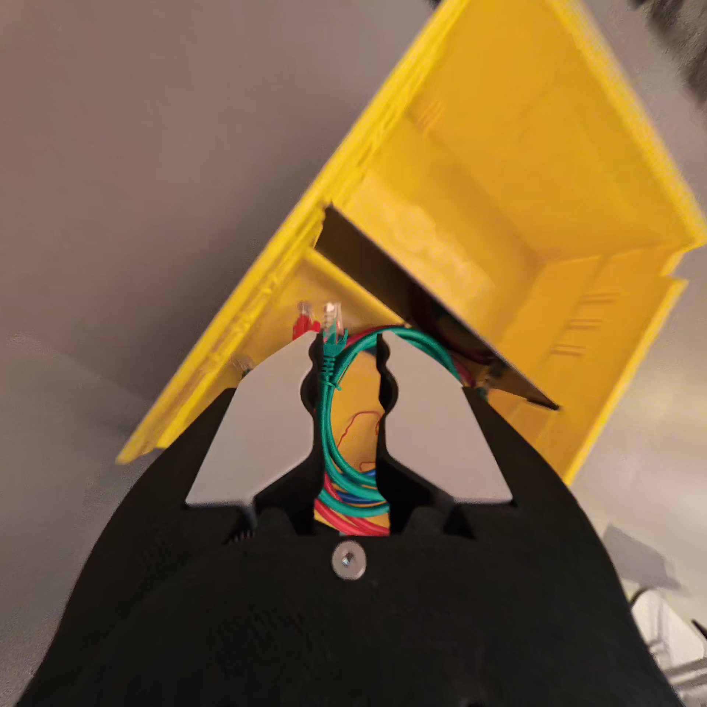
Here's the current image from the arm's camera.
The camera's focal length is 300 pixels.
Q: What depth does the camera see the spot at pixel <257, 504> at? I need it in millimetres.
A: 64
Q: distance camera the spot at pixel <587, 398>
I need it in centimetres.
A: 19.3
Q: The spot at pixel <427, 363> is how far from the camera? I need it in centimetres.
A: 10.6
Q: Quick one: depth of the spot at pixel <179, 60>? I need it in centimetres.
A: 18.8
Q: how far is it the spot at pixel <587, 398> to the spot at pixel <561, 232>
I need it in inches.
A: 5.5
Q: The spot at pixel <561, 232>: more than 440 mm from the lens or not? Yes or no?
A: no
